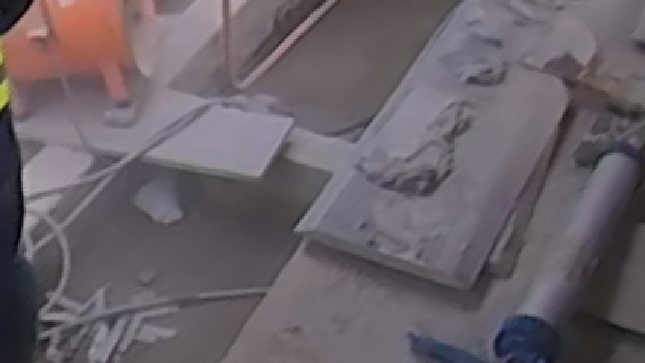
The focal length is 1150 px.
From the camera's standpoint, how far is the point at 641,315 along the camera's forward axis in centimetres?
137.7

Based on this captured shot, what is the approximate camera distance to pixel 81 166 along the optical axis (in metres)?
2.621

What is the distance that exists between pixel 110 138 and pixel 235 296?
46.6 centimetres

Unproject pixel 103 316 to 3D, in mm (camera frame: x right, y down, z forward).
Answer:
(-445, 275, 2351)

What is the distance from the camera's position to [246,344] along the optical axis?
130.6 centimetres

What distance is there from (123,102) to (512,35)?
3.607 feet

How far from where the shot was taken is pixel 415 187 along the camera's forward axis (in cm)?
144.7

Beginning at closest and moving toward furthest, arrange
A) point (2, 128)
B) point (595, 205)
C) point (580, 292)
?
point (2, 128) < point (580, 292) < point (595, 205)

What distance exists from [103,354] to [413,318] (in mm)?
1088

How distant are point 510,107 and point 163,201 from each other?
1279mm

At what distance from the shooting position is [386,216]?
1411 millimetres

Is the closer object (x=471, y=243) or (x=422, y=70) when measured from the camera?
(x=471, y=243)

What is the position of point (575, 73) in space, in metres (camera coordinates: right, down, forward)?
(0.365, -0.155, 1.658)

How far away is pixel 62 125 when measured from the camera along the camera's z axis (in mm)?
2573

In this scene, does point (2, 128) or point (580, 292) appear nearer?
point (2, 128)

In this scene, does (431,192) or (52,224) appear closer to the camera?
(431,192)

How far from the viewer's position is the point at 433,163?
148.0cm

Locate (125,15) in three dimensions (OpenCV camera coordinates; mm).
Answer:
(-444, -372, 2594)

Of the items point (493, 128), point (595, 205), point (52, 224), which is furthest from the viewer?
point (52, 224)

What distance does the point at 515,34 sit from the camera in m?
1.734

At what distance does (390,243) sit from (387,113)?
25.4 cm

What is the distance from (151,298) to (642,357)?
54.07 inches

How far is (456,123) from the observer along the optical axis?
60.48 inches
